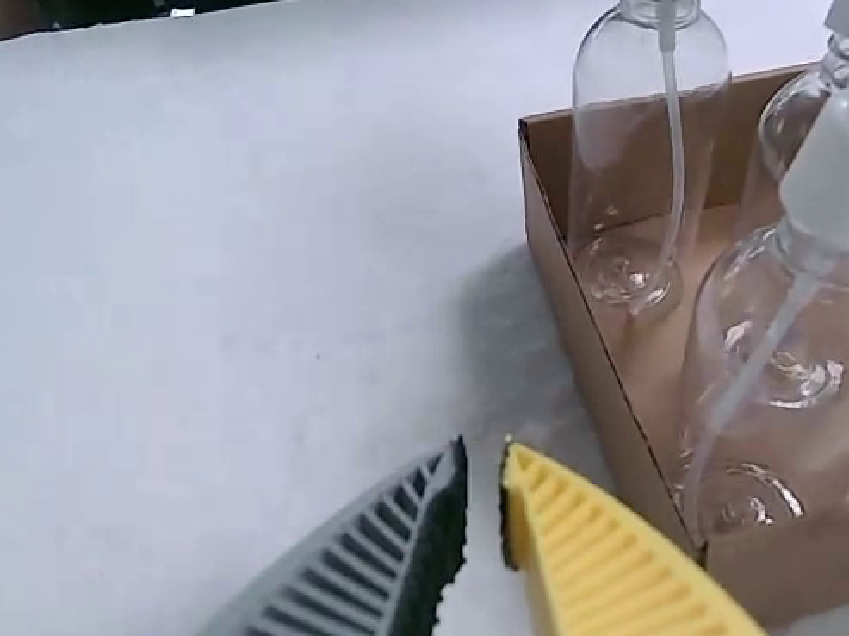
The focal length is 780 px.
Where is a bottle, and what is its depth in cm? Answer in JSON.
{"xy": [651, 73], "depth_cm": 20.7}
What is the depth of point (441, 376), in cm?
26.5
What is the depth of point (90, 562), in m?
0.226
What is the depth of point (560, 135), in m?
0.264
